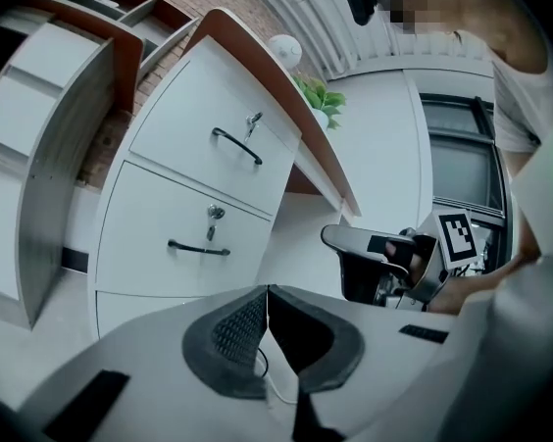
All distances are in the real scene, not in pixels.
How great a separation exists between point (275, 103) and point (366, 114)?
1590 mm

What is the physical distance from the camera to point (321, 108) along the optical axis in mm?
395

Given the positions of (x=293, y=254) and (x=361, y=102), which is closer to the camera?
(x=293, y=254)

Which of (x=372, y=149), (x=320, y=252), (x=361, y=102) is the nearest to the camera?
(x=320, y=252)

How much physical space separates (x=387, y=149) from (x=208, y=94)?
4.801ft

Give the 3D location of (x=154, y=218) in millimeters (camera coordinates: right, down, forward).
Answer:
(-170, -2, 169)

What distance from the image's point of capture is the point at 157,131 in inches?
5.61

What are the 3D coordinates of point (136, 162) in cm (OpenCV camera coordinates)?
(-17.8, -7.4, 13.5)

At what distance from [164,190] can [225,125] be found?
0.479ft

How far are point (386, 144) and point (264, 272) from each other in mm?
1481

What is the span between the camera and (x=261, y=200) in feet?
1.035

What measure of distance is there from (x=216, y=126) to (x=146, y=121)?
0.107 metres

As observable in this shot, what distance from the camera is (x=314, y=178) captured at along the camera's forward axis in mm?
504

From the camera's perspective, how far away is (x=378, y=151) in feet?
3.612

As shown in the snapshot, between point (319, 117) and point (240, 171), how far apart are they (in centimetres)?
33.1

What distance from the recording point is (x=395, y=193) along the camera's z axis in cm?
97.1

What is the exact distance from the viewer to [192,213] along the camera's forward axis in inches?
8.33

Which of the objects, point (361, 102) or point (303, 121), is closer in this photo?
point (303, 121)

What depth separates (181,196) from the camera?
19.4cm

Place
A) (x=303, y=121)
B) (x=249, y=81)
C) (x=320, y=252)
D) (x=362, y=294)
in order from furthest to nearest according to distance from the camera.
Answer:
(x=320, y=252) > (x=303, y=121) > (x=249, y=81) > (x=362, y=294)

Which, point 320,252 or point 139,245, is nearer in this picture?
point 139,245

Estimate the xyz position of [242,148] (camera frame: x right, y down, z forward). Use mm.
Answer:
(-57, -125, 234)

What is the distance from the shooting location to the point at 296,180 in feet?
2.460
